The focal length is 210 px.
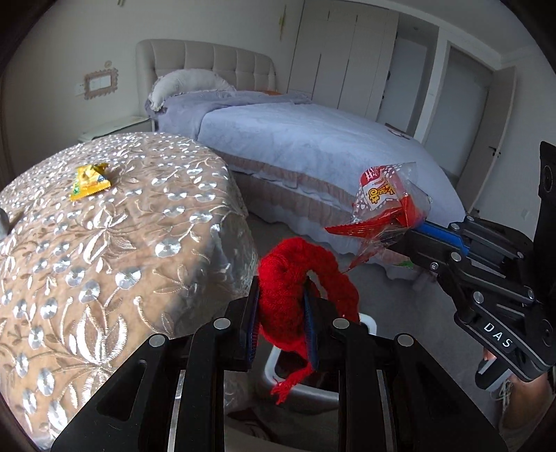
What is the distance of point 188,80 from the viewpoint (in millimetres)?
1145

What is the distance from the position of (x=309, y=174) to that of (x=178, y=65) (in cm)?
142.5

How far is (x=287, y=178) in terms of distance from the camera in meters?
0.893

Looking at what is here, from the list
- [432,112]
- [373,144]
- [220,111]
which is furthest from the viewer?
[432,112]

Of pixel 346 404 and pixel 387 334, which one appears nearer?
pixel 346 404

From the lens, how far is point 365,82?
2334 millimetres

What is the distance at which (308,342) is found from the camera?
0.080 metres

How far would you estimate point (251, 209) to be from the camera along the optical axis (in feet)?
3.617

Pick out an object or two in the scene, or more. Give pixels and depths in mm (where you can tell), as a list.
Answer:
- white-rimmed bin (274, 364): 325 mm
- table (104, 261): 147 mm
- yellow wrapper (89, 181)

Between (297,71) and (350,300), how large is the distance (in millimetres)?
3641

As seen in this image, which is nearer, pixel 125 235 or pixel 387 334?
pixel 125 235

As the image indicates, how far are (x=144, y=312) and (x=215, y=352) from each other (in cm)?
9.7

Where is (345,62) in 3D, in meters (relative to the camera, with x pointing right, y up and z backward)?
(0.961, 2.486, -2.280)

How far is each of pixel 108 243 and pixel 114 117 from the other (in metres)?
1.557

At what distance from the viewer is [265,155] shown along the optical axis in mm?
890

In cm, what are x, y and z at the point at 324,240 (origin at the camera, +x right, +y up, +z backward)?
(21.0, -3.3, -98.1)

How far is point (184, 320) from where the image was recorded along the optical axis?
5.56 inches

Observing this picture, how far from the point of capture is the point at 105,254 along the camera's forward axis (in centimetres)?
15.4
